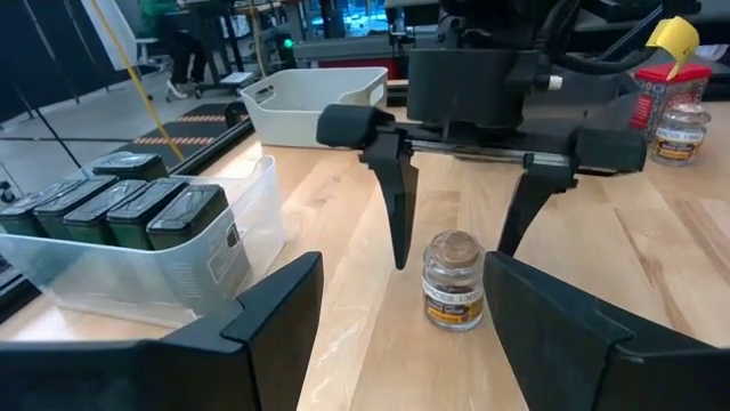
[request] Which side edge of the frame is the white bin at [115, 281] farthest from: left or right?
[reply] right
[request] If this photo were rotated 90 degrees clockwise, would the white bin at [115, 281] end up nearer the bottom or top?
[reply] top
